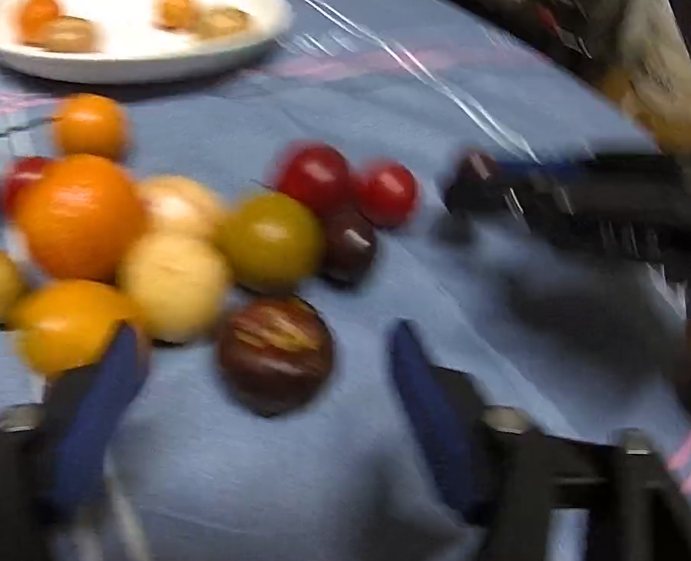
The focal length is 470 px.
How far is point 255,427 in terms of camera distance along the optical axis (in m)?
0.148

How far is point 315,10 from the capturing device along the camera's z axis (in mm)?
404

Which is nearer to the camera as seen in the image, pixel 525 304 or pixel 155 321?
pixel 155 321

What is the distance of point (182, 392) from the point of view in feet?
0.490

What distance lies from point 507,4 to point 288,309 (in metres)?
1.164

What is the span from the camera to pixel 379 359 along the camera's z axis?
0.581 feet

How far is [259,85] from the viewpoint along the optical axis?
0.950 feet

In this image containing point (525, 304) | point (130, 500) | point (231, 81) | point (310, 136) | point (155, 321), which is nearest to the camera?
point (130, 500)

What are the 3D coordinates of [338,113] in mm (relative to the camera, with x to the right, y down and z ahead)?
(-2, -105, 285)

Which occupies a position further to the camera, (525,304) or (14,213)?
(525,304)

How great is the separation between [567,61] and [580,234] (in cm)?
118.4

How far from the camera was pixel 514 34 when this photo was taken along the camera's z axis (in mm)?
1008

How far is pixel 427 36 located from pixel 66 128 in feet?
1.163

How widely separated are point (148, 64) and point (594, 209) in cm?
24.0

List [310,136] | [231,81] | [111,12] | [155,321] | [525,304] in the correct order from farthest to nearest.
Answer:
1. [111,12]
2. [231,81]
3. [310,136]
4. [525,304]
5. [155,321]

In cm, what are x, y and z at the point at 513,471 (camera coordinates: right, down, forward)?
(2.9, 3.2, 7.1)

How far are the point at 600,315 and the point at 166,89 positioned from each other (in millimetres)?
287

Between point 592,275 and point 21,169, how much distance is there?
0.289 m

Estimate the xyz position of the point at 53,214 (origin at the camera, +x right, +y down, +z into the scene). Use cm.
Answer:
(-8.8, -1.8, 12.3)

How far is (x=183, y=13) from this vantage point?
30.9 cm

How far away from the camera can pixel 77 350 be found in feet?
0.386

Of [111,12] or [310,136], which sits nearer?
[310,136]

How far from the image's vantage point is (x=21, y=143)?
20.6cm
